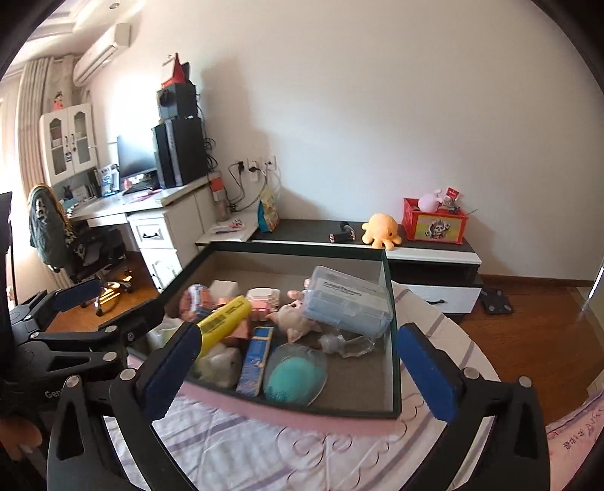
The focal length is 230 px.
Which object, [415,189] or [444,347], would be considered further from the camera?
[415,189]

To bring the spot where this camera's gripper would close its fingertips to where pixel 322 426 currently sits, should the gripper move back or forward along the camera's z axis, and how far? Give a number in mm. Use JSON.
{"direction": "forward", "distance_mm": 22}

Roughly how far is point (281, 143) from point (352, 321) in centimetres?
121.1

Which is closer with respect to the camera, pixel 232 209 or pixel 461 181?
pixel 461 181

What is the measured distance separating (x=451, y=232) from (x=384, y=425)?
116.8 cm

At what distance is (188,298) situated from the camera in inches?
11.03

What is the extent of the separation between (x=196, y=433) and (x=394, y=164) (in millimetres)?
1328

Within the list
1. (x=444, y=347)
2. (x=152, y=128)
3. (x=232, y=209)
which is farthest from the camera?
(x=232, y=209)

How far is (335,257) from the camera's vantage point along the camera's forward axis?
1.112 ft

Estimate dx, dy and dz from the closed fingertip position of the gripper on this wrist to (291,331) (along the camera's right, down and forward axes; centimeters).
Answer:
(-0.7, 4.1, 11.1)

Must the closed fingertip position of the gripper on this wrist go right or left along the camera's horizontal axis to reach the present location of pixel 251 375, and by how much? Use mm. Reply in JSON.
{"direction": "left", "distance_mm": 44}

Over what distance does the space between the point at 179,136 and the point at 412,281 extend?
1369mm

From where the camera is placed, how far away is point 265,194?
1.25m

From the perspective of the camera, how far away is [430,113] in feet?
3.00

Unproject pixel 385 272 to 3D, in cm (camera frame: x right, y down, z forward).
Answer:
(11.5, 1.8, 28.8)

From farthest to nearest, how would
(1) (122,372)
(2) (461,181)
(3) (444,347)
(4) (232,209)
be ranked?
1. (4) (232,209)
2. (2) (461,181)
3. (3) (444,347)
4. (1) (122,372)

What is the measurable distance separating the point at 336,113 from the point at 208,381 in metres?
1.26

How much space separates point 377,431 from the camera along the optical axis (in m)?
0.14

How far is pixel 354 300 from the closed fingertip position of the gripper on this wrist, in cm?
10.1

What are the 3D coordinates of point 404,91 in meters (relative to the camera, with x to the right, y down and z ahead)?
(0.563, -0.880, 0.895)

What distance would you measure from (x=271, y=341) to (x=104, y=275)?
1.96m

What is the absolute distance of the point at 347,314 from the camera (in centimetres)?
21.2

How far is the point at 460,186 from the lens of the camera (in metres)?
1.07

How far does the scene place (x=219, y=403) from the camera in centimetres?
17.4

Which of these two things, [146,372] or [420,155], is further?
[420,155]

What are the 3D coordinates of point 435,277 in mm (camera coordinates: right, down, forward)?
(673, 91, 989)

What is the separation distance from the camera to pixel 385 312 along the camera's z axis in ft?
0.69
